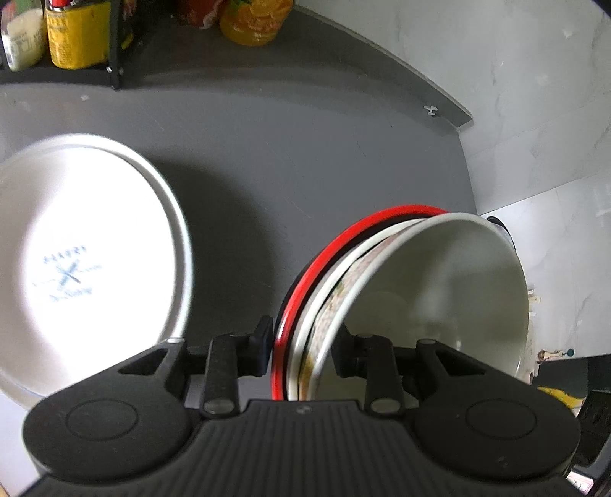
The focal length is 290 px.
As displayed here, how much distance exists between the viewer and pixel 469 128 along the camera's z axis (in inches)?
20.31

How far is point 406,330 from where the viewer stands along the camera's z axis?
0.184 meters

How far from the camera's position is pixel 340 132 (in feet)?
1.100

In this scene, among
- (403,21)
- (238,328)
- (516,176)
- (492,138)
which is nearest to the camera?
(238,328)

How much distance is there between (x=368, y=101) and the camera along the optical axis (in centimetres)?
38.2

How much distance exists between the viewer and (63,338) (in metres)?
0.152

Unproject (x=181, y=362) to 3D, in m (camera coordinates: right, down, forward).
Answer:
(-0.039, 0.035, 0.084)

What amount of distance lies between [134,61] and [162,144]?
133 mm

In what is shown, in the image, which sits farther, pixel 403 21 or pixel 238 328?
pixel 403 21

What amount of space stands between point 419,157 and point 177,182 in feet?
1.163

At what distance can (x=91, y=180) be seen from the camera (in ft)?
0.570

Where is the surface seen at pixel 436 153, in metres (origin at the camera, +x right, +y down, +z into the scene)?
(0.235, -0.177, 0.437)

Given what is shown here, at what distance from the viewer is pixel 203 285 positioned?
22.5cm

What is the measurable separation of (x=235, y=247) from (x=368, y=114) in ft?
0.926

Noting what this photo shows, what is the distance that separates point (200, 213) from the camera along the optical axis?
0.773ft

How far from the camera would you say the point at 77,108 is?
19.2cm

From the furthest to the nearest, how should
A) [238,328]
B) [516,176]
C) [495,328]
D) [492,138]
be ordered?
[516,176] → [492,138] → [238,328] → [495,328]

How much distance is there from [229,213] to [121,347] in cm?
14.6

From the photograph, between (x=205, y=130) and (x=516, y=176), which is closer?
(x=205, y=130)

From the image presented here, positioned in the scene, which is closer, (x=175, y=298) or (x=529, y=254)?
(x=175, y=298)

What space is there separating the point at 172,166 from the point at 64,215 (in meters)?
0.108

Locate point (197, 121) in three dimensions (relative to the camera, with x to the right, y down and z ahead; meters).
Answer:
(-0.104, -0.135, 0.251)

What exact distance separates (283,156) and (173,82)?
15.3 centimetres
